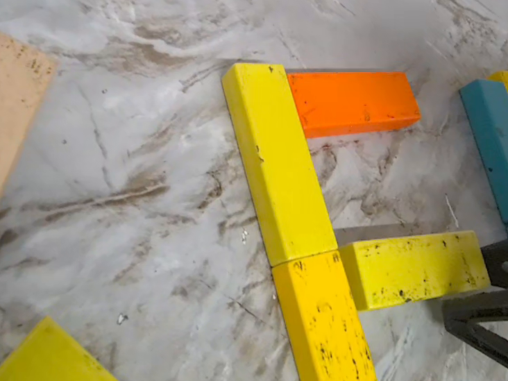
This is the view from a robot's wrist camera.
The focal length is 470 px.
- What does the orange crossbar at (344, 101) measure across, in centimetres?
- 3.3 centimetres.
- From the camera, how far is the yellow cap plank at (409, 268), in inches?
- 8.9 inches.
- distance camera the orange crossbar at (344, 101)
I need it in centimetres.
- 24.5 centimetres.
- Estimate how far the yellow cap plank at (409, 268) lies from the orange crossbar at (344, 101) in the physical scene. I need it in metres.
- 0.085 metres.
